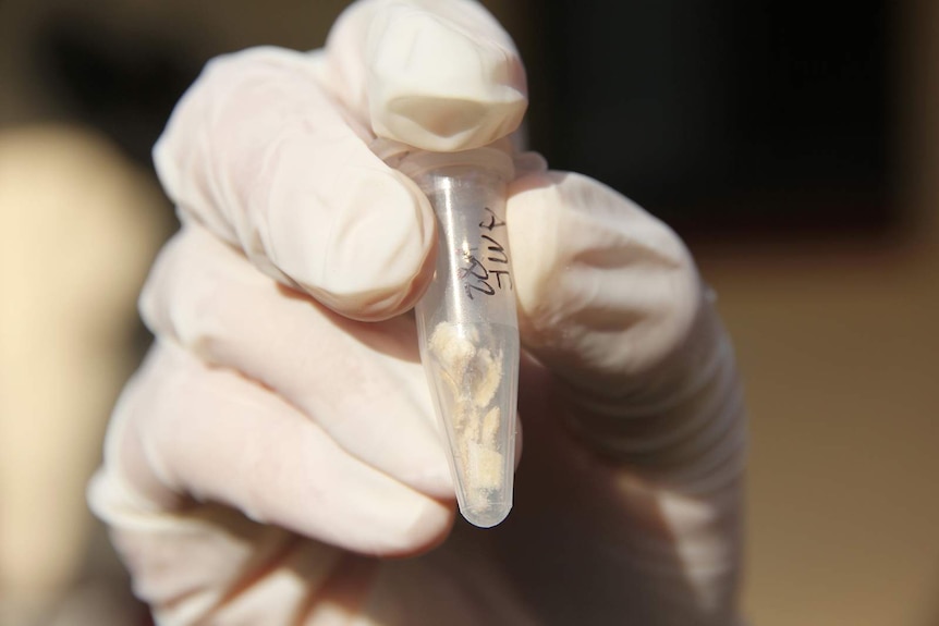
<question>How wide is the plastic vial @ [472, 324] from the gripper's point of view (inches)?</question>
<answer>0.4 in</answer>
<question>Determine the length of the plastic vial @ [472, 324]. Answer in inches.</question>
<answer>1.5 in</answer>
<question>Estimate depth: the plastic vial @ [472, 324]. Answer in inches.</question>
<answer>5.7 in</answer>
